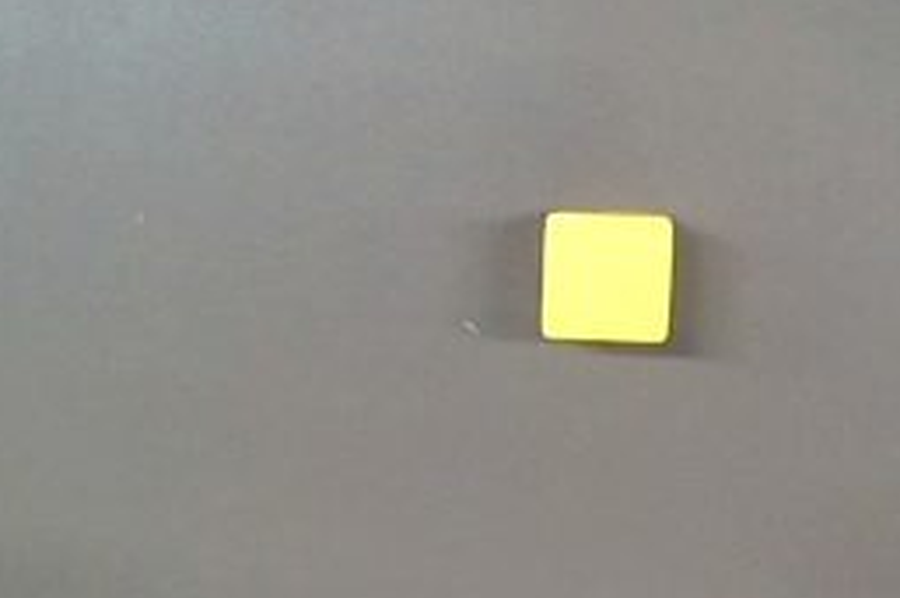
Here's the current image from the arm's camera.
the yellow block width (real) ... 50 mm
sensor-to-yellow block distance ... 528 mm
